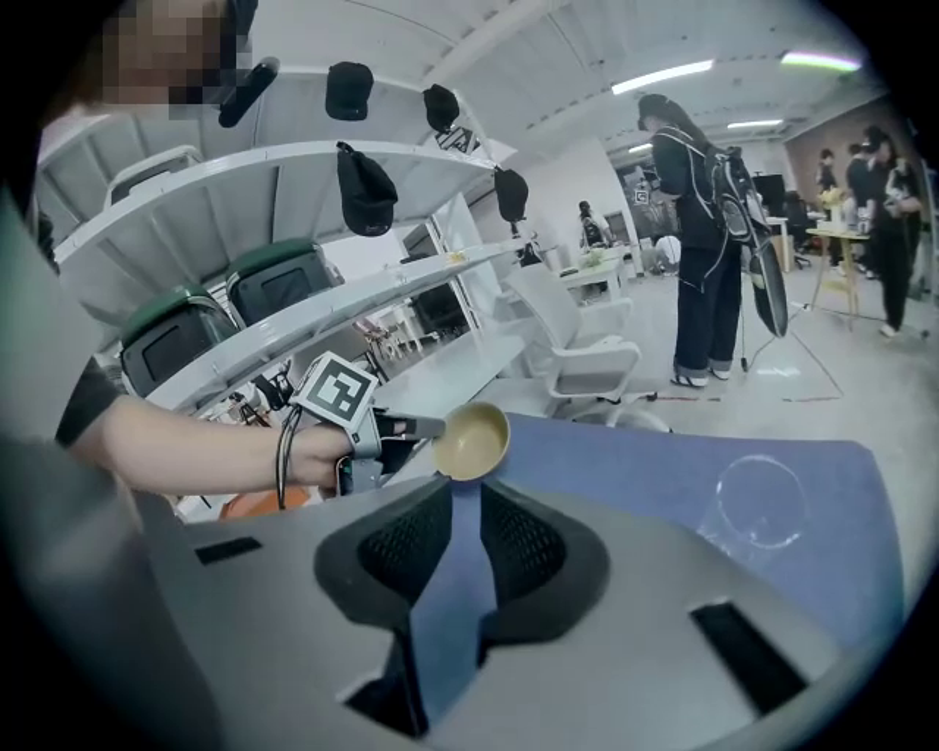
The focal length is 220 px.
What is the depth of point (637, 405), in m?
1.07
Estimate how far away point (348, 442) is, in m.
0.21
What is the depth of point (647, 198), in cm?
278.5
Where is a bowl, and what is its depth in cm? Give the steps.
Pixel: (474, 439)
Edge pixels: (446, 417), (496, 467)
Apparent span = sqrt((496 - 446)^2 + (467 - 417)^2) = 71 px
Real span: about 10.6 cm
Distance = focal length * real span / apparent span = 220 * 10.6 / 71 = 32.8 cm
